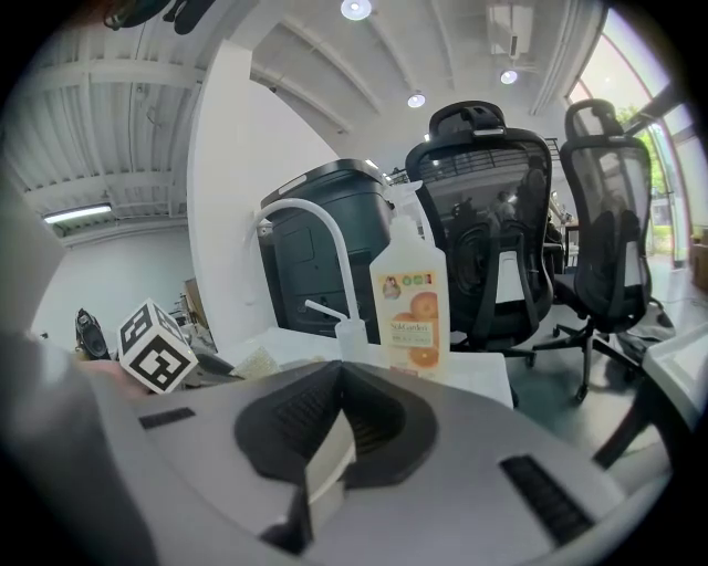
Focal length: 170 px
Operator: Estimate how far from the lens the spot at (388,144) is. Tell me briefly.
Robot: Estimated at 4.189 metres.
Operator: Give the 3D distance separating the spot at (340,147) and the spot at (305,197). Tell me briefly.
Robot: About 5.536 metres.
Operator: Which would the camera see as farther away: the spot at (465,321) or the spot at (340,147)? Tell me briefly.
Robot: Probably the spot at (340,147).
